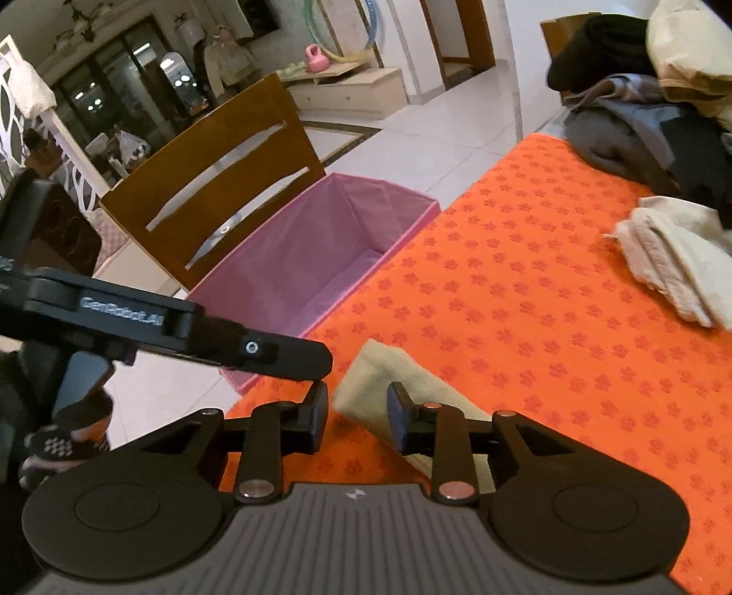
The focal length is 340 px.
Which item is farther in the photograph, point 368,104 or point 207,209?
point 368,104

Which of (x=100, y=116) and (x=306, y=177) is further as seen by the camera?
(x=100, y=116)

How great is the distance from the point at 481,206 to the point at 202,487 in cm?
31.8

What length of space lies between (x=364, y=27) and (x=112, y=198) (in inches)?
99.36

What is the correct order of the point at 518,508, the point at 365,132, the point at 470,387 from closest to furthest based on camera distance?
the point at 518,508 < the point at 470,387 < the point at 365,132

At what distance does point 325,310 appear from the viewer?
74.2 cm

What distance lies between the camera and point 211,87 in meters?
3.344

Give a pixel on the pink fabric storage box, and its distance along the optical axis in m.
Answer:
(320, 256), 0.735 m

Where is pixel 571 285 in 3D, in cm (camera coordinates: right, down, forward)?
(16.4, -1.7, 22.3)

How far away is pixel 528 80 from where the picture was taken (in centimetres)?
87.8

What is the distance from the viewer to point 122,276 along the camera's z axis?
5.180 feet

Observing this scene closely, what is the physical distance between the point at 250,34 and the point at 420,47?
2134 mm

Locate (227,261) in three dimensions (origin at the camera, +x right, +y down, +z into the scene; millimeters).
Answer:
(-242, -87, 603)

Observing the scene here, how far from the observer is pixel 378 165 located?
1.889 meters

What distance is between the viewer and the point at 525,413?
0.185 m

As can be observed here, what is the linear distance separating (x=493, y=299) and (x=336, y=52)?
310.6cm

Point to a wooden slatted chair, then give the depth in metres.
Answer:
[215,183], 0.600 metres

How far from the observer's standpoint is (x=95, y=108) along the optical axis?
2.797 metres

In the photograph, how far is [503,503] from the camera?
49 millimetres
